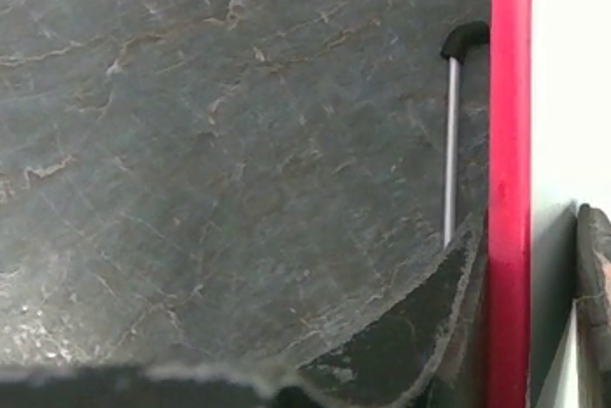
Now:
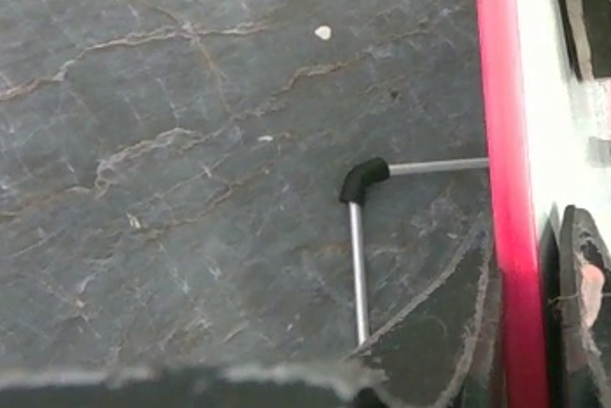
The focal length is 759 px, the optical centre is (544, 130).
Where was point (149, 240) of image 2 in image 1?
[272, 73]
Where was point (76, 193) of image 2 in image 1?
[211, 24]
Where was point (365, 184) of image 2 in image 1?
[466, 45]
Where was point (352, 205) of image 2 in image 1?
[453, 62]
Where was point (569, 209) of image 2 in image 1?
moved
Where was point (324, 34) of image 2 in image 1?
out of view
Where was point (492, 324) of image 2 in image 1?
on the gripper
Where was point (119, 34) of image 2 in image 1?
out of view
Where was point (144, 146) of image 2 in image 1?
out of view
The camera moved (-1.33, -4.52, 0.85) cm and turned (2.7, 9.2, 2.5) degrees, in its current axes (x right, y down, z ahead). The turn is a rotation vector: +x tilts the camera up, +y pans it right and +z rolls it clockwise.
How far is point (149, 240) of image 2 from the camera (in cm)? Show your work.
Same point in image 1: (272, 73)
Lens distortion: small
With the camera's turn undone = (272, 73) rotated by (-2.7, -9.2, -2.5) degrees = (124, 122)
Disparity in y = 122 - 240 = -118 px
Pixels from centre = 122 - 130 = -8 px
Depth = (focal length × move down - pixels from centre × move ahead) / disparity = (759 × (-4.52) - (-8) × 0.85) / (-118) = (-3430.68 - (-6.8)) / (-118) = -3423.88 / (-118) = 29.0 cm
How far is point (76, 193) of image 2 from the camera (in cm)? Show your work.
Same point in image 1: (211, 24)
Lens distortion: small
With the camera's turn undone = (211, 24) rotated by (-2.7, -9.2, -2.5) degrees = (51, 71)
Disparity in y = 71 - 193 = -122 px
Pixels from centre = 71 - 130 = -59 px
Depth = (focal length × move down - pixels from centre × move ahead) / disparity = (759 × (-4.52) - (-59) × 0.85) / (-122) = (-3430.68 - (-50.15)) / (-122) = -3380.53 / (-122) = 27.7 cm
